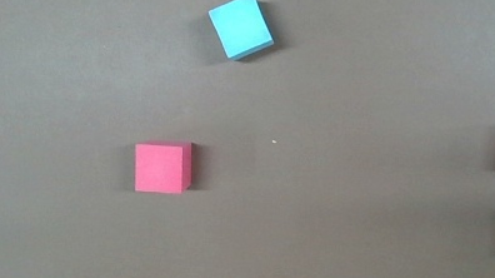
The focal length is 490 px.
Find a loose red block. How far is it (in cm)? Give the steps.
Location: (163, 169)
Edge pixels: (163, 143), (163, 193)
Span in the image = 193 − 143 = 50 px
Physical span ≈ 6.3 cm
Distance from the camera = focal length × physical span ÷ span in the image = 490 × 6.3 ÷ 50 = 61.7 cm
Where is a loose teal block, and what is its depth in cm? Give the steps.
Location: (241, 26)
Edge pixels: (230, 2), (252, 54)
Span in the image = √((252 − 230)² + (54 − 2)²) = 56 px
Physical span ≈ 6.7 cm
Distance from the camera = focal length × physical span ÷ span in the image = 490 × 6.7 ÷ 56 = 58.6 cm
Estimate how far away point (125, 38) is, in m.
0.646
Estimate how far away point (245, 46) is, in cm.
58.6
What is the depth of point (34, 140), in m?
0.663
